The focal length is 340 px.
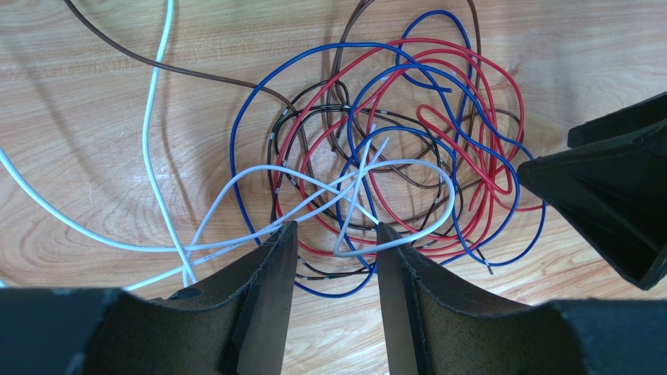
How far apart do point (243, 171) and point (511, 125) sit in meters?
0.155

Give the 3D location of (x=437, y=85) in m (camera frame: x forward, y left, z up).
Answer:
(0.173, -0.051, 0.054)

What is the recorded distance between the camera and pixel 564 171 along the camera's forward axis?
161mm

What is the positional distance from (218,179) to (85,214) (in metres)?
0.055

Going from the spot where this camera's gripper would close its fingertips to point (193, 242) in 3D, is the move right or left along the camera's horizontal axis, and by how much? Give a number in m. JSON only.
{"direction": "left", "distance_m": 0.064}

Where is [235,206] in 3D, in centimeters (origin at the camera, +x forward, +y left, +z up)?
(15.7, 4.8, -0.7)

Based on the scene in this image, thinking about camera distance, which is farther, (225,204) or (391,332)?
(225,204)

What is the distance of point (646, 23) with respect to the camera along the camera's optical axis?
218 millimetres

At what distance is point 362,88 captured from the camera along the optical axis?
0.544ft

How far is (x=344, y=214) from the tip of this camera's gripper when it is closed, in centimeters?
2.4

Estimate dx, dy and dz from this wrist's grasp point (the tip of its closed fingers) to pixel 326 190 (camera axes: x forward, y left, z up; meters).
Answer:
(0.009, 0.005, 0.019)

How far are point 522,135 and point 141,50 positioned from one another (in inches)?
7.87

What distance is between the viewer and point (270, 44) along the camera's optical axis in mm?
149

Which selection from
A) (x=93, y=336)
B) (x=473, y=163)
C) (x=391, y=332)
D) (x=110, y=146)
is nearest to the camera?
(x=93, y=336)

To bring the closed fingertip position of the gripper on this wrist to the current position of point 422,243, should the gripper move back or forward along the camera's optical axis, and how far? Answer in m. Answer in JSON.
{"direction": "forward", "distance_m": 0.041}

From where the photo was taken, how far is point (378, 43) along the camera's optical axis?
6.00 inches

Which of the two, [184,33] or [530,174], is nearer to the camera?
[184,33]

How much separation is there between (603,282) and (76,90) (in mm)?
340

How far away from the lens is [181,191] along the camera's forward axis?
0.487 feet

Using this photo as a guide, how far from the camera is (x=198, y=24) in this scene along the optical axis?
139mm

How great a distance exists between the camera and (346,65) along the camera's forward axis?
0.158m

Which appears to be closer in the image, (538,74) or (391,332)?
(391,332)

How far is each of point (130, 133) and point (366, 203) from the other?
0.111 metres

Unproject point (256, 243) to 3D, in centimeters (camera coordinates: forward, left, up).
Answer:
(16.4, 4.0, -2.6)

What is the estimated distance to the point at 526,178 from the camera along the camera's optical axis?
0.184 m

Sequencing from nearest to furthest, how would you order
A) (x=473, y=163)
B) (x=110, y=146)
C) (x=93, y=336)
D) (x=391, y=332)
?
(x=93, y=336) → (x=391, y=332) → (x=110, y=146) → (x=473, y=163)

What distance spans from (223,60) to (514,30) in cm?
15.7
